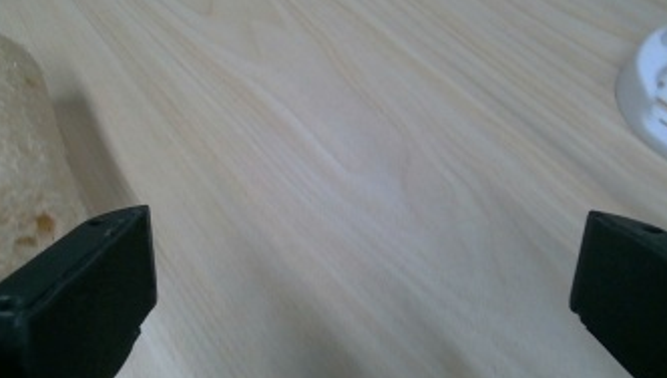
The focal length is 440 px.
Point (416, 141) lies at roughly 171 mm from the camera.
The estimated depth of point (659, 17) from the camera is 207 mm.
In the depth comparison of point (284, 31) and point (643, 71), the closer one is point (643, 71).
Weighing point (342, 246) against point (619, 31) for camera distance, the nearer is point (342, 246).
